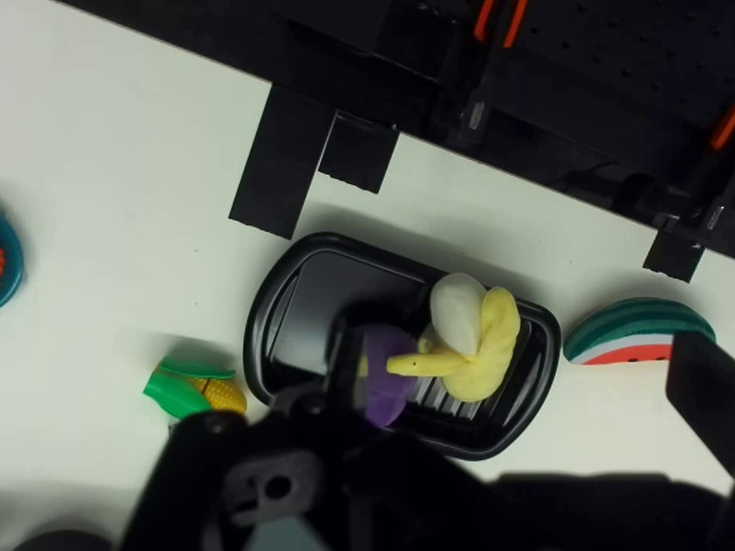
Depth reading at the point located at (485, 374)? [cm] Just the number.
41.7
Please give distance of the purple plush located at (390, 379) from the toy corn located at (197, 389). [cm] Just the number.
14.8
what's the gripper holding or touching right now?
it's over the tray by the purple item, but it's hard to tell if it's actually gripping anything.
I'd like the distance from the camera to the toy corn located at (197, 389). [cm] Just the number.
43.5
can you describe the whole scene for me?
a white table is seen from above, with a black tray in the middle holding a purple item and some pale yellow and white soft-looking items. a toy corn cob sits to the left of the tray and a watermelon slice toy to the right, with part of a blue round dish at the left edge. dark gripper parts block the bottom of the view, and black equipment with orange bits runs along the top.
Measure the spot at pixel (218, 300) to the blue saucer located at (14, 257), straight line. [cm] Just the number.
14.4
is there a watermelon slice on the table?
yes, there's a toy-looking watermelon slice to the right of the tray.
